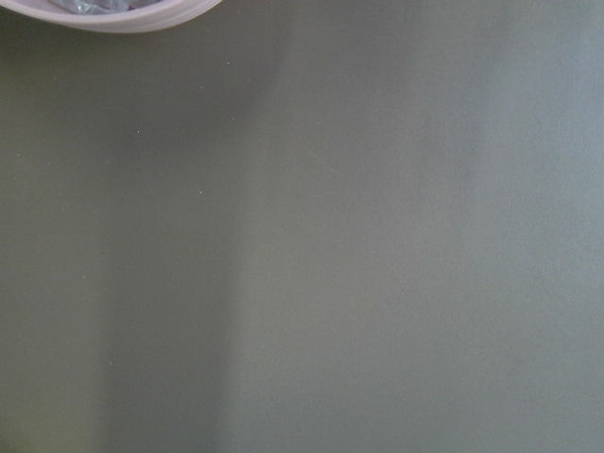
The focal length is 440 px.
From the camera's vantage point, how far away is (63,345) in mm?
309

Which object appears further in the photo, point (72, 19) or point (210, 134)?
point (210, 134)

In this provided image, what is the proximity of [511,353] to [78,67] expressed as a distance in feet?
1.174

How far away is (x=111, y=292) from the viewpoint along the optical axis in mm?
305

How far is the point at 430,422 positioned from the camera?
31.7 cm

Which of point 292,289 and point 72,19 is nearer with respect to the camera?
point 72,19

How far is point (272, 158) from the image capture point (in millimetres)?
296

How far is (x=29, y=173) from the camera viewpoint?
0.972 ft

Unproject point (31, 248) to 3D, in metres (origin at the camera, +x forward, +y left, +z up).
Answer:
(0.302, 0.188, -0.016)

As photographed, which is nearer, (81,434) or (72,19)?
(72,19)

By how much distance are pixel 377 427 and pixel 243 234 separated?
170mm

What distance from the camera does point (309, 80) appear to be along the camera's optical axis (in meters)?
0.291

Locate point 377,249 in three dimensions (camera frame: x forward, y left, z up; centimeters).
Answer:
(30.3, -5.2, -1.7)

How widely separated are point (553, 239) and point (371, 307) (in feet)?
0.443

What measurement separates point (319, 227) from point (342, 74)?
0.104 metres

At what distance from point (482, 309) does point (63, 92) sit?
12.71 inches

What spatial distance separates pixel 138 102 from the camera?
292 mm

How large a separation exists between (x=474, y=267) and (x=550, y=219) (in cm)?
6.2

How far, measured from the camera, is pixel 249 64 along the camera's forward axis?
11.41 inches

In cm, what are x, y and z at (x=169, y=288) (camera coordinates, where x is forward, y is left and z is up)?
(30.5, 9.4, -4.4)

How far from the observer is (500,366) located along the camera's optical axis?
1.026ft
